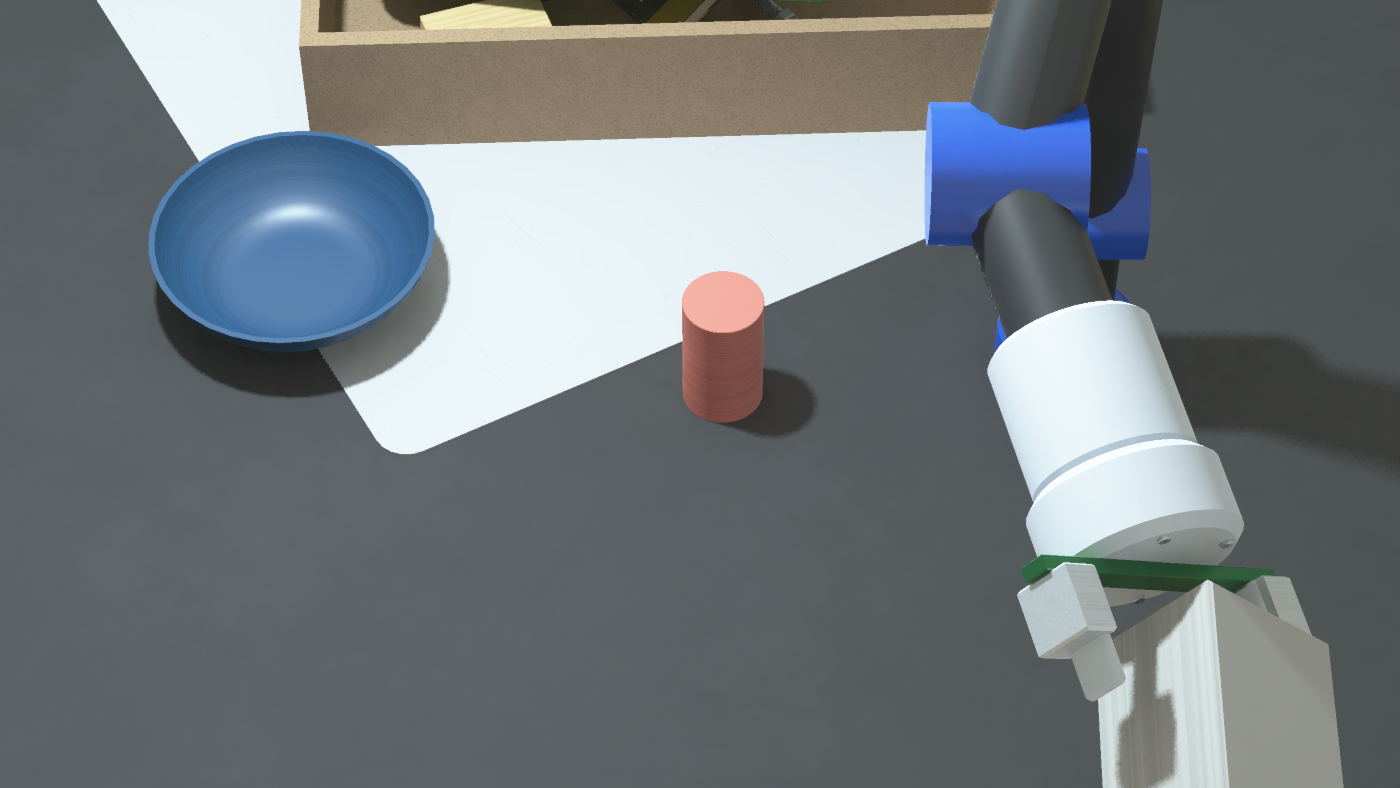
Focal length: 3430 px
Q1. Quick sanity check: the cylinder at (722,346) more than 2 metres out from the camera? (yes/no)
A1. No

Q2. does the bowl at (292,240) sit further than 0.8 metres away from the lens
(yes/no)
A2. Yes

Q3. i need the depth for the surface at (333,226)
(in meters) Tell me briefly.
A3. Approximately 1.77 metres.

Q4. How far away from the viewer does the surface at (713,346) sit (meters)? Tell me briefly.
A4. 1.65 metres.

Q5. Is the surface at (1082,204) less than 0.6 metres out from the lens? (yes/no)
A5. No

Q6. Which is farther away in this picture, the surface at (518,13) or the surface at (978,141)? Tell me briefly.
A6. My answer is the surface at (518,13).

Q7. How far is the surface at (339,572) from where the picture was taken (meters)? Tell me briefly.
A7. Looks like 1.63 metres.

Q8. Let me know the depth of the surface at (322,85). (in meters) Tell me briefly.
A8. 1.78 metres.

